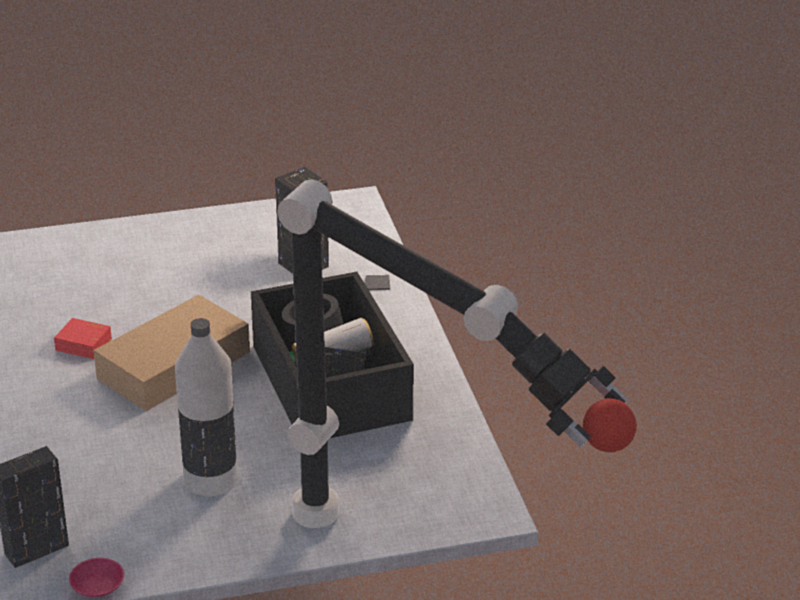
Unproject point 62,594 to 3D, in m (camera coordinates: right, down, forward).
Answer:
(-0.512, 0.447, 2.772)

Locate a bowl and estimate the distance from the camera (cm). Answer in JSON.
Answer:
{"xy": [96, 577], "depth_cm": 279.7}

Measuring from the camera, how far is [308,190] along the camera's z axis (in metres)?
2.589

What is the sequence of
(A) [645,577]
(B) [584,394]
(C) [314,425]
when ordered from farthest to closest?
(B) [584,394], (A) [645,577], (C) [314,425]

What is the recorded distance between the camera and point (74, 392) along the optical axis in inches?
125.62

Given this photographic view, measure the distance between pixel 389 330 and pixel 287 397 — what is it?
21.0cm

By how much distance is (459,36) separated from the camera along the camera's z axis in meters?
6.149

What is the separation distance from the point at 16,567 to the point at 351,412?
0.612 m

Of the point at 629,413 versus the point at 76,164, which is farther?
the point at 76,164

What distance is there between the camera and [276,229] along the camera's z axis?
3637 mm

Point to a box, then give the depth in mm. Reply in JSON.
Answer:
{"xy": [82, 337], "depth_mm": 3277}

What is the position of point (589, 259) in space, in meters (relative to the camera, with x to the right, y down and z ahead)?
(0.520, -0.111, 5.013)

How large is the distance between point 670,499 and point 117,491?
64.00 inches

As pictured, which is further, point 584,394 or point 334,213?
point 584,394

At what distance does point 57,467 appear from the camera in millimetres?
2771

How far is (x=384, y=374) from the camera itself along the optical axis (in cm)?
305.3

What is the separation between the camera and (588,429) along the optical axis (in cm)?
251.8

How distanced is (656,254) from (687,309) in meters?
0.272

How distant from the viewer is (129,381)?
10.311 ft
